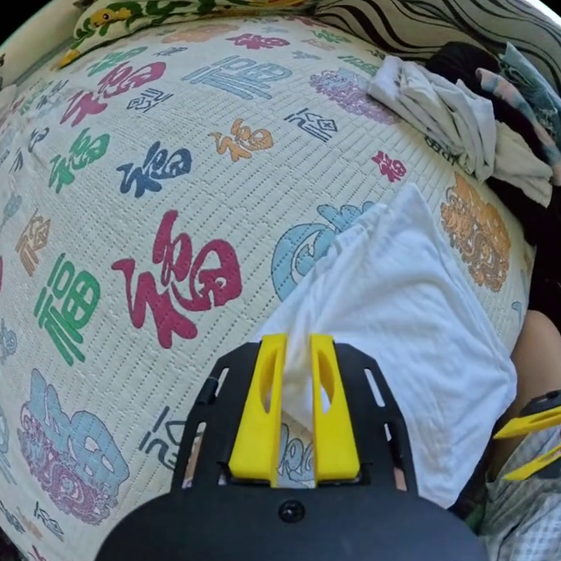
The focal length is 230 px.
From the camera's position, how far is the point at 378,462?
1.93 inches

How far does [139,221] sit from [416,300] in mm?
302

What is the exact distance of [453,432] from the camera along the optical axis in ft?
0.611

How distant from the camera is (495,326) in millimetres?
234

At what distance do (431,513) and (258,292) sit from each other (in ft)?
0.629

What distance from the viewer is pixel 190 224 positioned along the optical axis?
0.704ft

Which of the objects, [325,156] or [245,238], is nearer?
[245,238]

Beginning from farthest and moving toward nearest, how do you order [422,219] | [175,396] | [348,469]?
1. [422,219]
2. [175,396]
3. [348,469]

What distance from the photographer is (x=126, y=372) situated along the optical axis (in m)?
0.176

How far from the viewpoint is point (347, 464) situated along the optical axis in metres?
0.050

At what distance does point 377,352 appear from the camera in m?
0.206

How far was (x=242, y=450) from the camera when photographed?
57 millimetres

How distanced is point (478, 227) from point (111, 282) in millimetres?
483

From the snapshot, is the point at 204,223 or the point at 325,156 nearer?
the point at 204,223

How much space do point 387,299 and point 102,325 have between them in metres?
0.285

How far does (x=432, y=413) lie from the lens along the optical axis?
0.192m

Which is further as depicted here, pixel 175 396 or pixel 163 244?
pixel 163 244

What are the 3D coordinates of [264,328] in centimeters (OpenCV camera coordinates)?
(-1.4, 4.1, 19.7)

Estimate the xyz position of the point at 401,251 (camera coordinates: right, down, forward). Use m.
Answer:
(0.133, -0.038, 0.236)

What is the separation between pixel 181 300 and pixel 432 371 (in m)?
0.271

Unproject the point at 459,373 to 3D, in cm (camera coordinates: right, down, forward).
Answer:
(21.9, 10.3, 21.0)

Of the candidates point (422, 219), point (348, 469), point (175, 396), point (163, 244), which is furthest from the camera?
point (422, 219)

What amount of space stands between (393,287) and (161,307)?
0.227 m
